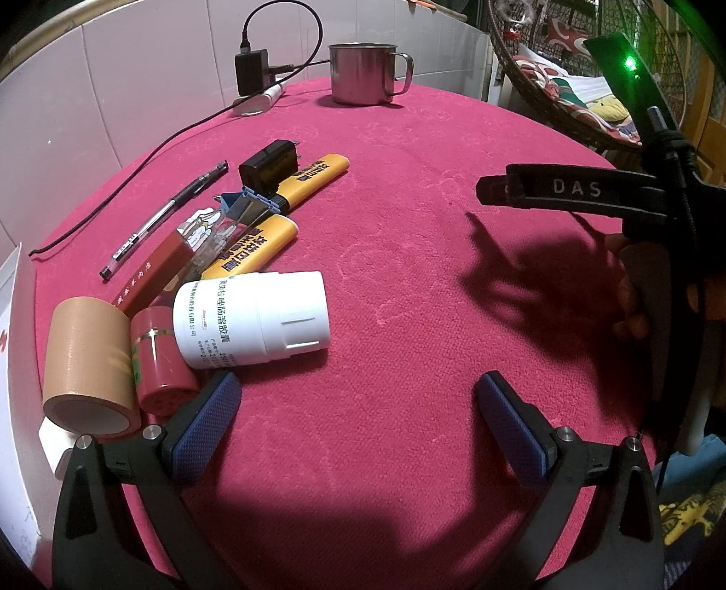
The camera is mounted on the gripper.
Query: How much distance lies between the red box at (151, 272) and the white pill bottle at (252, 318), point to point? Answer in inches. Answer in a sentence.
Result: A string stretched from the red box at (151, 272) to the white pill bottle at (252, 318) would measure 2.7 in.
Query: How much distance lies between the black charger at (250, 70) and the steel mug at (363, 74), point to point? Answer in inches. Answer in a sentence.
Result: A string stretched from the black charger at (250, 70) to the steel mug at (363, 74) would measure 5.9 in.
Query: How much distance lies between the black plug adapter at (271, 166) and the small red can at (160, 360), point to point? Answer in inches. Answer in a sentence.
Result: A string stretched from the black plug adapter at (271, 166) to the small red can at (160, 360) would measure 5.7 in.
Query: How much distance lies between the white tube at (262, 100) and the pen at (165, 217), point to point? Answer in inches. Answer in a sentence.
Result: A string stretched from the white tube at (262, 100) to the pen at (165, 217) would measure 9.5 in.
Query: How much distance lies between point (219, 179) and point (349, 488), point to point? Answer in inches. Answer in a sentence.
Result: A string stretched from point (219, 179) to point (349, 488) would measure 9.5 in.
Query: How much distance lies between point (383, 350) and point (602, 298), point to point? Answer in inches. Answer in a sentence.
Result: A string stretched from point (383, 350) to point (602, 298) would measure 5.9 in.
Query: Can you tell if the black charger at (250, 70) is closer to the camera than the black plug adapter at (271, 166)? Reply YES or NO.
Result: NO
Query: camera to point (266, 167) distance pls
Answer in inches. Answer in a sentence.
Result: The range from the camera to point (266, 167) is 6.8 in.
